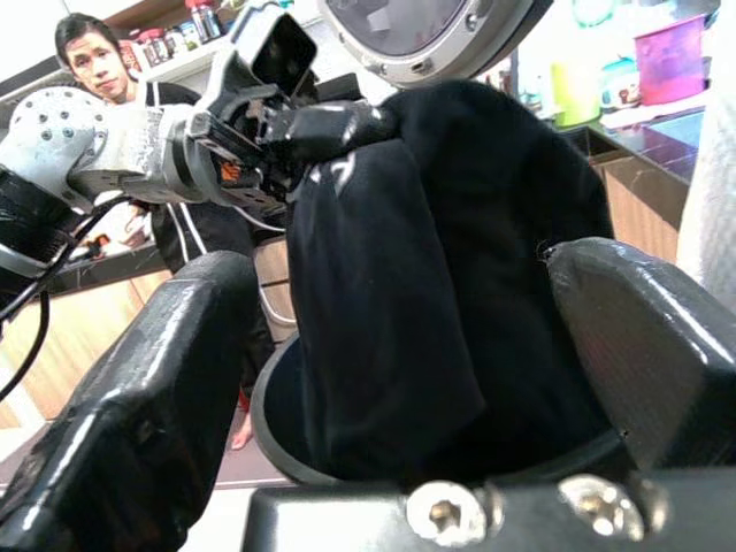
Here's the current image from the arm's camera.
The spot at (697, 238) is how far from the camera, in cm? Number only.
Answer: 26.0
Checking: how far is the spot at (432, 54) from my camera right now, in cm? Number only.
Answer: 36.9
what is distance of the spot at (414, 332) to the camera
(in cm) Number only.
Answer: 20.5
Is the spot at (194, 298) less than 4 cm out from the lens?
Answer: No.
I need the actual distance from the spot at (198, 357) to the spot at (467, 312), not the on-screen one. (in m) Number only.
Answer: 0.164
